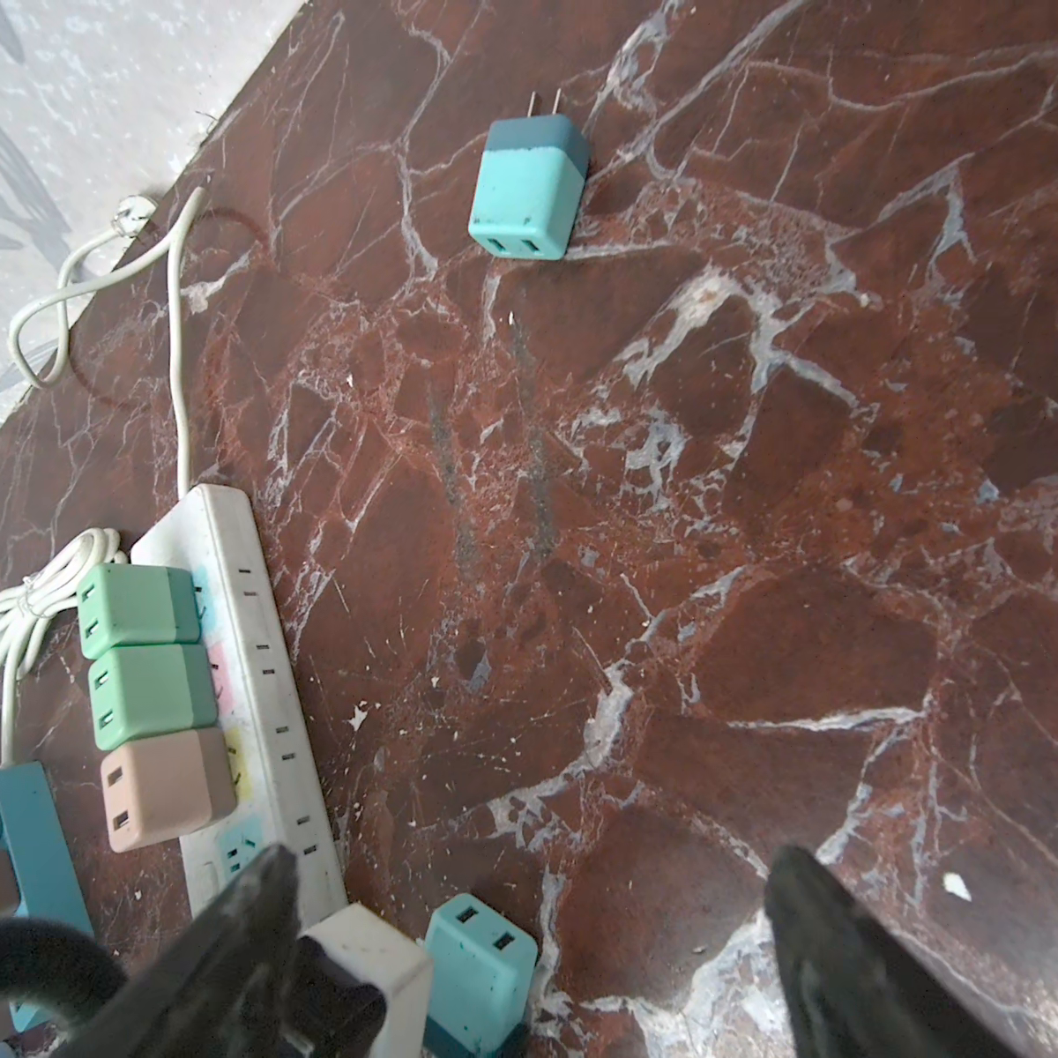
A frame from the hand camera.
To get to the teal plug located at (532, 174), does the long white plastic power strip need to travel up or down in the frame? up
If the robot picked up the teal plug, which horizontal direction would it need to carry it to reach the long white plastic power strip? left
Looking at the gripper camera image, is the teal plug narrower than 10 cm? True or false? true
